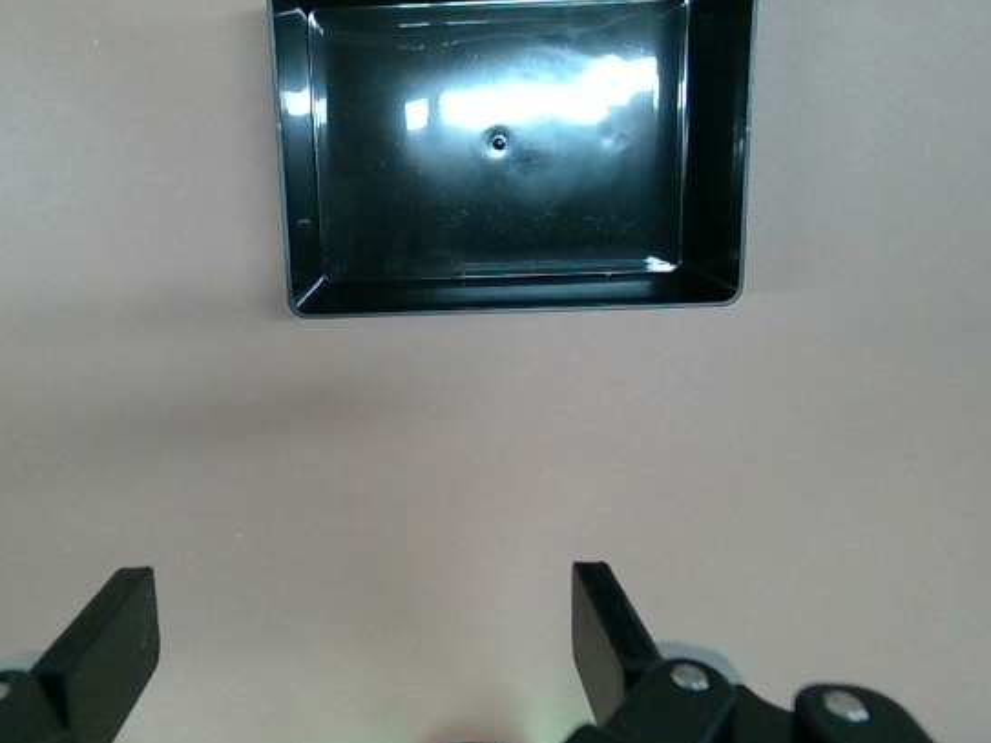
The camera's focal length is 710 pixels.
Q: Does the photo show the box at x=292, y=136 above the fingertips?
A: yes
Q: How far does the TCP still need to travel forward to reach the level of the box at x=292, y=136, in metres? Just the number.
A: 0.40
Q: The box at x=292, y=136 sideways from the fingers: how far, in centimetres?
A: left: 8
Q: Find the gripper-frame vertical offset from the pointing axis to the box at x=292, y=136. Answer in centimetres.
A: up: 16
